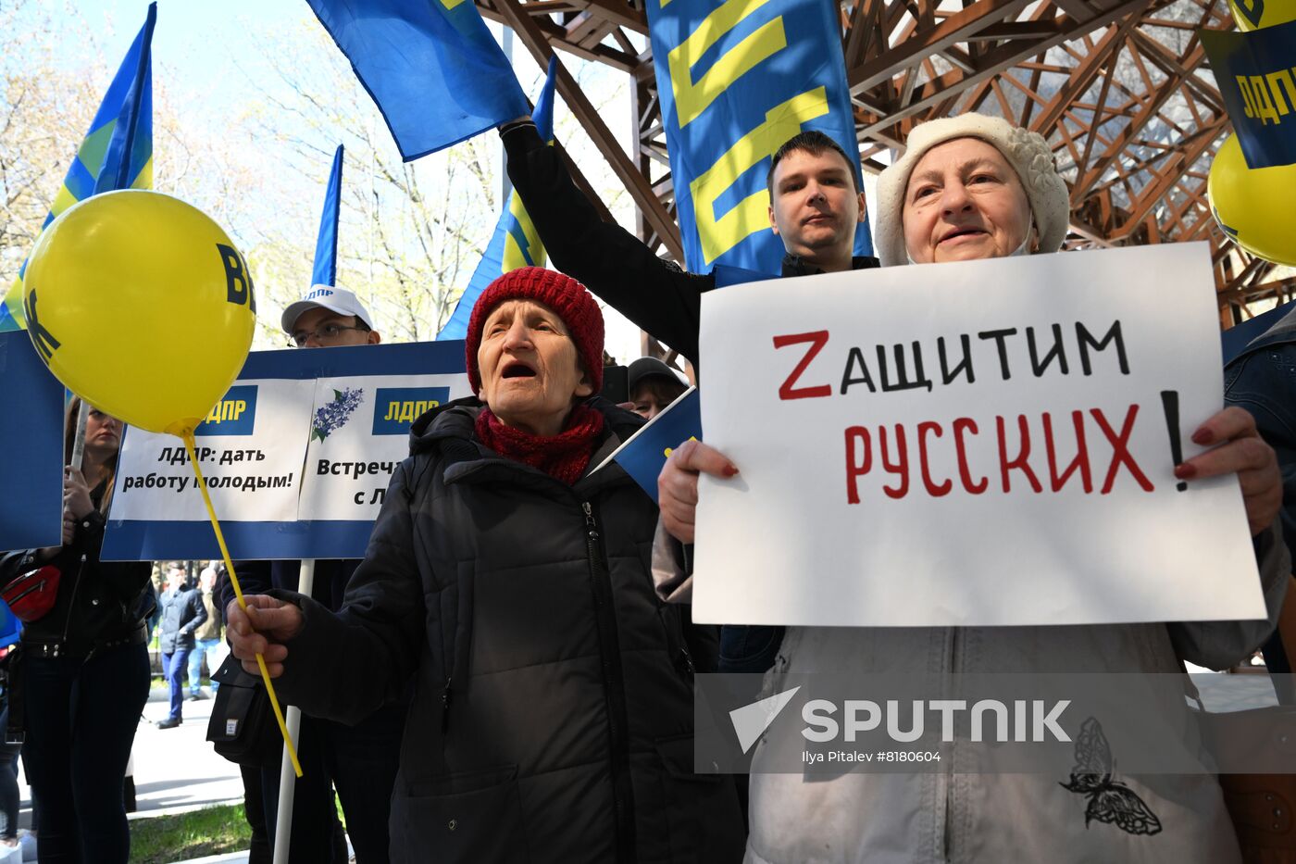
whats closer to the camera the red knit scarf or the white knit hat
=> the white knit hat
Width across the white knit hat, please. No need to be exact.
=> 0.2 metres
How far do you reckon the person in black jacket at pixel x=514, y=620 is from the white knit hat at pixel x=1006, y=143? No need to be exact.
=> 0.9 metres
